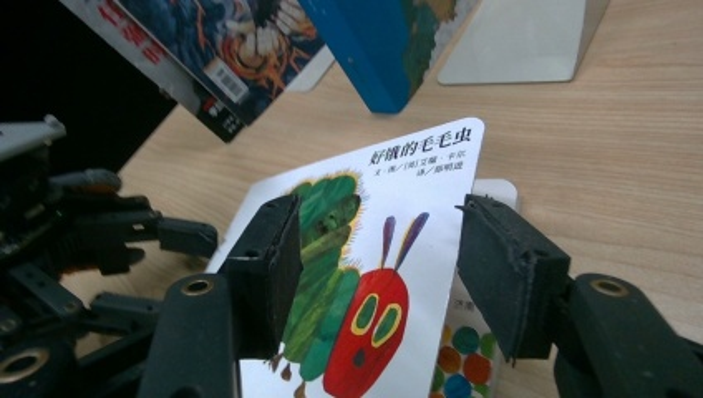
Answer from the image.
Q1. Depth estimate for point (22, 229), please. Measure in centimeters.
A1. About 20.0 cm

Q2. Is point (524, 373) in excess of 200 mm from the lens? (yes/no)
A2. No

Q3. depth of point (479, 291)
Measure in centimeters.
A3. About 8.8 cm

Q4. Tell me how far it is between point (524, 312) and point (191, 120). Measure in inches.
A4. About 18.7 in

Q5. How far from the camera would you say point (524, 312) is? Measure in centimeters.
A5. About 7.1 cm

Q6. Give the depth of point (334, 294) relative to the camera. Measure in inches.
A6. About 5.7 in

